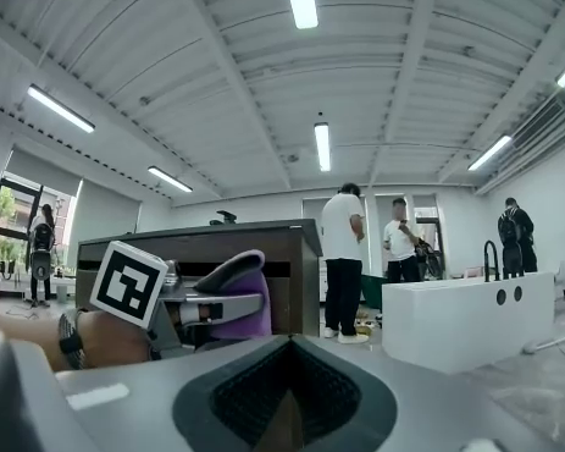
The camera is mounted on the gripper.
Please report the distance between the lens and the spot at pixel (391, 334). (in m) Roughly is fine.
1.2
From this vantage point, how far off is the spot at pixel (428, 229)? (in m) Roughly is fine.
3.9
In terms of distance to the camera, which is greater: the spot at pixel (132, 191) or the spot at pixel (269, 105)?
spot at pixel (132, 191)
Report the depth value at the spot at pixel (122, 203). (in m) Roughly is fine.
4.0
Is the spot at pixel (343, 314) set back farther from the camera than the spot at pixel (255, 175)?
no
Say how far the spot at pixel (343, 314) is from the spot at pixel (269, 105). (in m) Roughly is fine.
2.8
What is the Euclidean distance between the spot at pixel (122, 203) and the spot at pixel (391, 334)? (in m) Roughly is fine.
6.0
